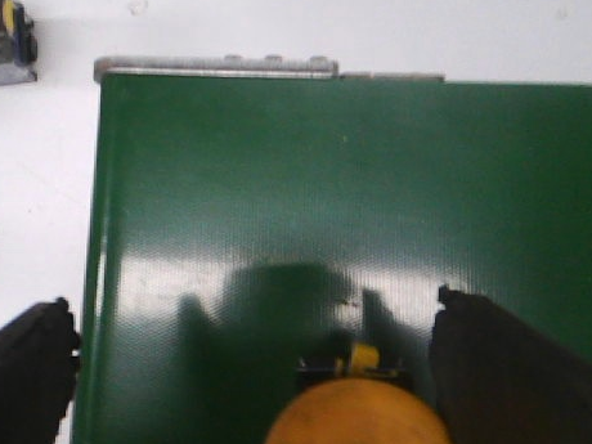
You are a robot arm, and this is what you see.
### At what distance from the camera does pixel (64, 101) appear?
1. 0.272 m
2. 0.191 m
1.

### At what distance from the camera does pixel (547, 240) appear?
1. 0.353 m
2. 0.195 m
2.

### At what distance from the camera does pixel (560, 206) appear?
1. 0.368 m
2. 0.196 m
2.

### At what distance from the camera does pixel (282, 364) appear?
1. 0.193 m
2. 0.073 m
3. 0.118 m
1.

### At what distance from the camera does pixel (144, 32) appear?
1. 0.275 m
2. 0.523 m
1.

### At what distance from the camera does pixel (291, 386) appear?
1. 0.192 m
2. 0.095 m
1.

